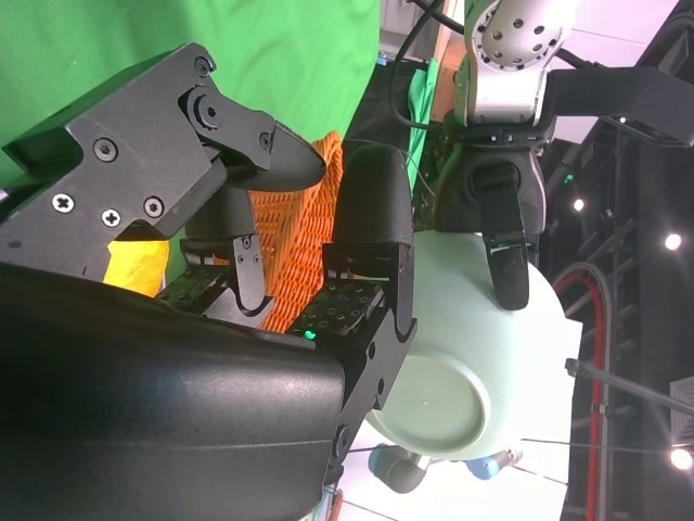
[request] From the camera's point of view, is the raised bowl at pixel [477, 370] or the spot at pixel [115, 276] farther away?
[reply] the raised bowl at pixel [477, 370]
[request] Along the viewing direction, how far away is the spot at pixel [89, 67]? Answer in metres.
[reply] ~0.222 metres
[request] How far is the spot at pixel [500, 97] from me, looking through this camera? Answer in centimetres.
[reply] ~27.5 centimetres
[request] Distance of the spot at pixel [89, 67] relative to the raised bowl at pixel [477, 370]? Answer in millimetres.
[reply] ~301 millimetres
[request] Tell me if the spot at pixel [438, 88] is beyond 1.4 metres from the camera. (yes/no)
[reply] yes
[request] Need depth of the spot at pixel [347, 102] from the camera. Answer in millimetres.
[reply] ~787 millimetres
